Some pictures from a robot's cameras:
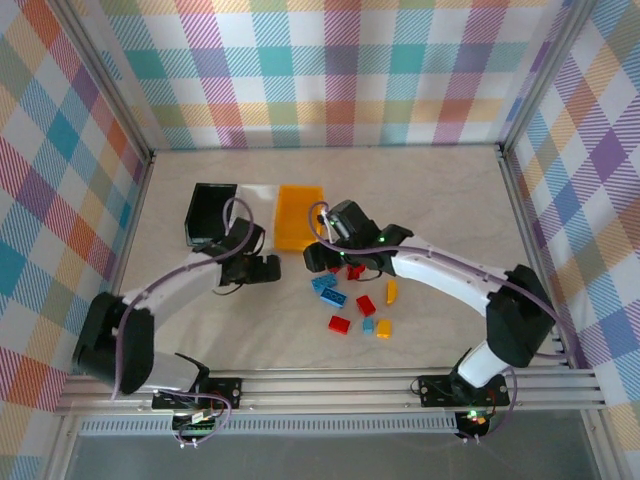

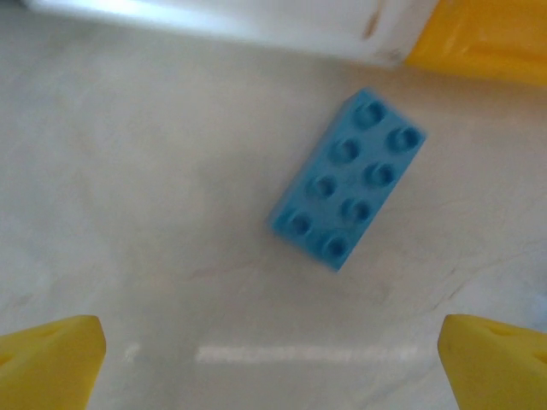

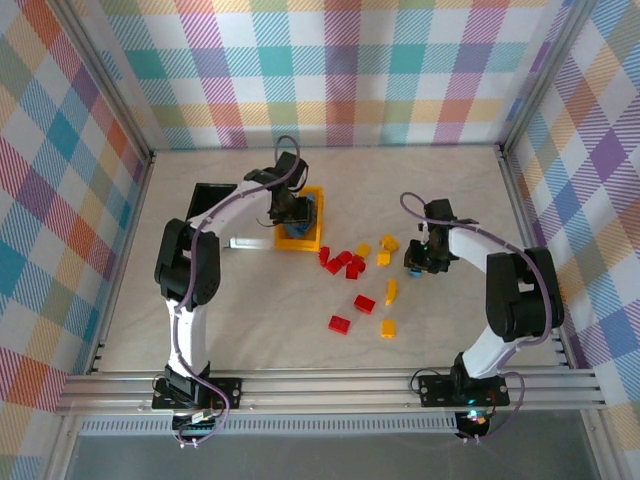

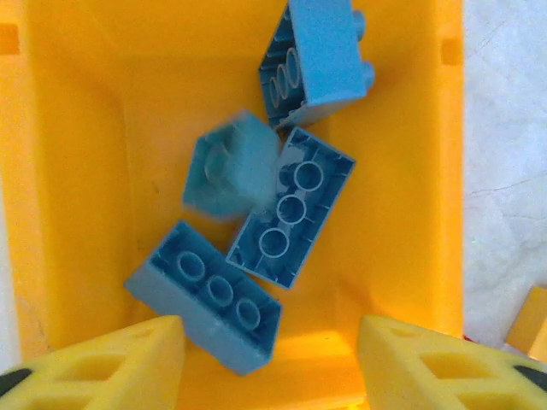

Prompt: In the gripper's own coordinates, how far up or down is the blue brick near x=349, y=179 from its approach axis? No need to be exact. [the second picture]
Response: Up 27 millimetres.

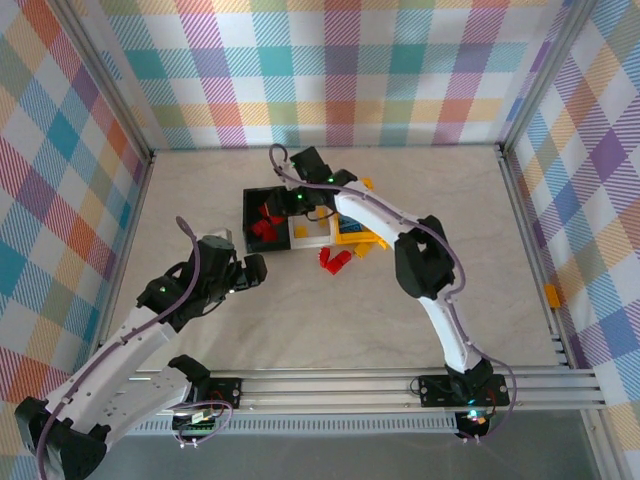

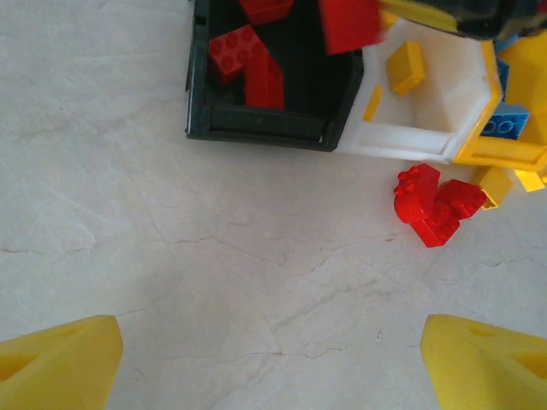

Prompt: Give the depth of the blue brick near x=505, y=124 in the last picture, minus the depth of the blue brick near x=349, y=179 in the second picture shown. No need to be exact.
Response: 205 millimetres.

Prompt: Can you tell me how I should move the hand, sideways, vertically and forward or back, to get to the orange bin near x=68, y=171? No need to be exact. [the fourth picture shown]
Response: Left 56 millimetres, up 40 millimetres and forward 20 millimetres.

